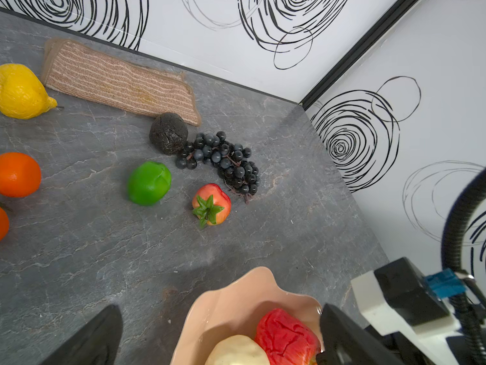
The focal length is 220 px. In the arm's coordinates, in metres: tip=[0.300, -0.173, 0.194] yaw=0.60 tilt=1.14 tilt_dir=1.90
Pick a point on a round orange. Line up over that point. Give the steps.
Round orange: pixel (14, 173)
Going straight down, the gripper lands at: (129, 337)
Offset right in the picture: about -0.143 m
Offset up in the picture: about 0.123 m
Picture right, in the arm's axes = (cos(yaw), sin(yaw)) = (cos(0.60), sin(0.60)) = (0.825, 0.565)
Picture up, in the arm's axes = (-sin(yaw), cos(yaw)) = (-0.565, 0.825)
Move = offset right * picture right + offset up * picture up = -0.143 * (0.825, 0.565) + 0.123 * (-0.565, 0.825) = (-0.187, 0.021) m
Target = tip + move = (0.300, -0.173) + (-0.187, 0.021) = (0.113, -0.152) m
Length of the move = sqrt((-0.187)^2 + 0.021^2) = 0.188 m
Lined up before moving (within 0.02 m)? 0.188 >= 0.02, so no
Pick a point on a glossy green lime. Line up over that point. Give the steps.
Glossy green lime: pixel (150, 178)
Going straight down, the gripper lands at: (129, 337)
Offset right in the picture: about -0.020 m, ignoring height (the point only appears right of the landing spot because of the viewpoint)
Offset up in the picture: about 0.157 m
Picture right, in the arm's axes = (cos(yaw), sin(yaw)) = (cos(0.60), sin(0.60)) = (0.825, 0.565)
Picture up, in the arm's axes = (-sin(yaw), cos(yaw)) = (-0.565, 0.825)
Move = offset right * picture right + offset up * picture up = -0.020 * (0.825, 0.565) + 0.157 * (-0.565, 0.825) = (-0.105, 0.118) m
Target = tip + move = (0.300, -0.173) + (-0.105, 0.118) = (0.195, -0.055) m
Length of the move = sqrt((-0.105)^2 + 0.118^2) = 0.158 m
Lined up before moving (within 0.02 m)? 0.158 >= 0.02, so no
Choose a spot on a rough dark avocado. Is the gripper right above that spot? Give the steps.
Rough dark avocado: pixel (169, 130)
Going straight down, the gripper lands at: (129, 337)
Offset right in the picture: about -0.009 m, ignoring height (the point only appears right of the landing spot because of the viewpoint)
Offset up in the picture: about 0.242 m
Picture right, in the arm's axes = (cos(yaw), sin(yaw)) = (cos(0.60), sin(0.60)) = (0.825, 0.565)
Picture up, in the arm's axes = (-sin(yaw), cos(yaw)) = (-0.565, 0.825)
Move = offset right * picture right + offset up * picture up = -0.009 * (0.825, 0.565) + 0.242 * (-0.565, 0.825) = (-0.144, 0.195) m
Target = tip + move = (0.300, -0.173) + (-0.144, 0.195) = (0.156, 0.022) m
Length of the move = sqrt((-0.144)^2 + 0.195^2) = 0.242 m
Lined up (within 0.02 m)? 0.242 >= 0.02, so no
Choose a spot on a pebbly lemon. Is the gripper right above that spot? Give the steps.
Pebbly lemon: pixel (21, 99)
Going straight down, the gripper lands at: (129, 337)
Offset right in the picture: about -0.172 m
Offset up in the picture: about 0.207 m
Picture right, in the arm's axes = (cos(yaw), sin(yaw)) = (cos(0.60), sin(0.60)) = (0.825, 0.565)
Picture up, in the arm's axes = (-sin(yaw), cos(yaw)) = (-0.565, 0.825)
Move = offset right * picture right + offset up * picture up = -0.172 * (0.825, 0.565) + 0.207 * (-0.565, 0.825) = (-0.259, 0.074) m
Target = tip + move = (0.300, -0.173) + (-0.259, 0.074) = (0.041, -0.099) m
Length of the move = sqrt((-0.259)^2 + 0.074^2) = 0.269 m
Lined up (within 0.02 m)? 0.269 >= 0.02, so no
